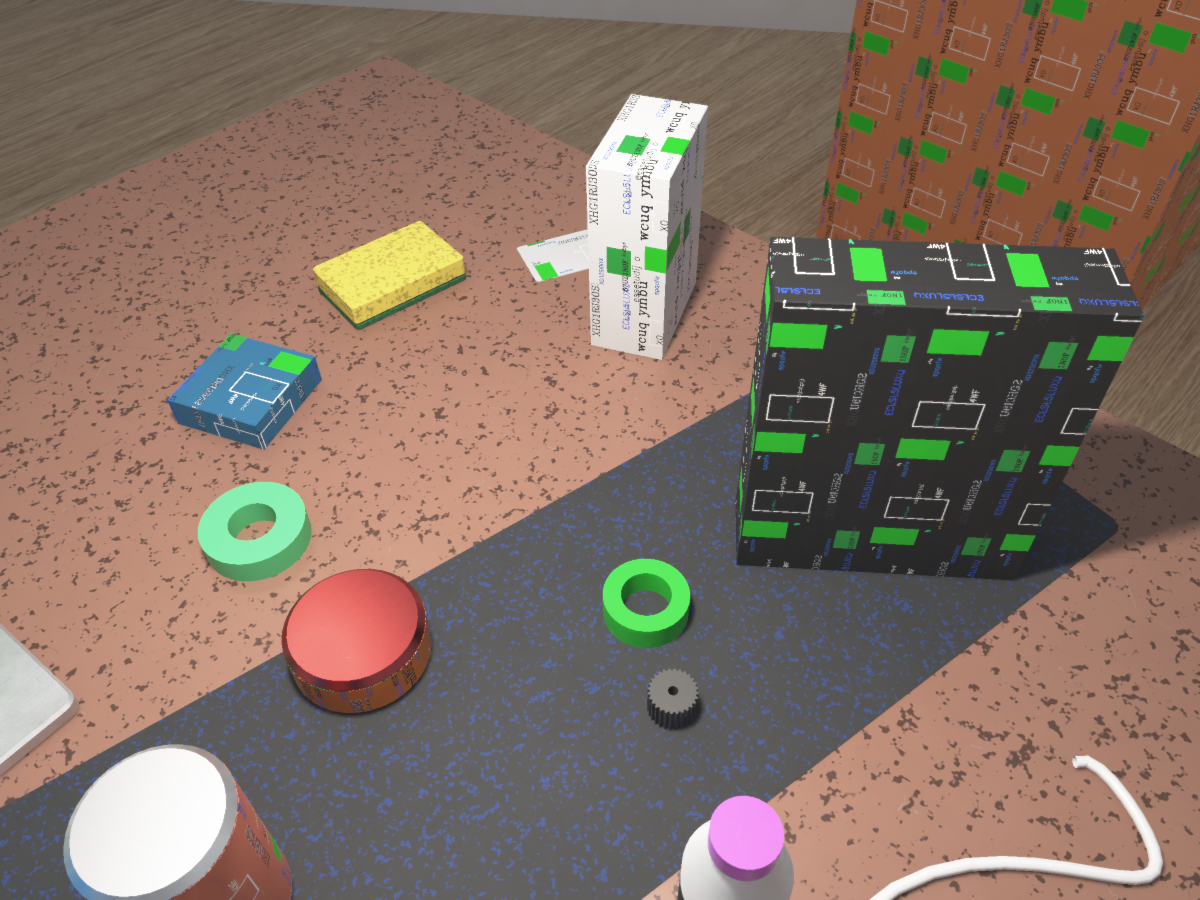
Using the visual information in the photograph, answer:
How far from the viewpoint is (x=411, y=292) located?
0.84 metres

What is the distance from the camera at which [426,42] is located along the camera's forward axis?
264.3 cm

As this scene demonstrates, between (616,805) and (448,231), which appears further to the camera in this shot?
(448,231)

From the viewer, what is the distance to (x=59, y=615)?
0.65 metres

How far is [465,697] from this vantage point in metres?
0.60

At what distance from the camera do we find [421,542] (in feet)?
2.24

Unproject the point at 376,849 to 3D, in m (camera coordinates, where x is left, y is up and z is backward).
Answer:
(0.120, -0.215, -0.541)

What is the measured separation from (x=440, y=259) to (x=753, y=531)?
38.3 centimetres

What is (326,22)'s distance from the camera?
2.73m

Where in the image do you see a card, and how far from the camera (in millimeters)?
[556, 256], 894 millimeters

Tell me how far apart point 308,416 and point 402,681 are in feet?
0.85

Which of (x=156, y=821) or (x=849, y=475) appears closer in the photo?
(x=156, y=821)

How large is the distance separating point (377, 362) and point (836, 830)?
0.49 m

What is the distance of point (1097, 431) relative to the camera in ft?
2.43

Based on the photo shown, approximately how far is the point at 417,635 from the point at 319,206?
20.51 inches

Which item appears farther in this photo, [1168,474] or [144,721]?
[1168,474]

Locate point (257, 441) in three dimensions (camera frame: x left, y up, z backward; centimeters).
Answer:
(25.0, 0.6, -73.6)

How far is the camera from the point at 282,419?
753 millimetres
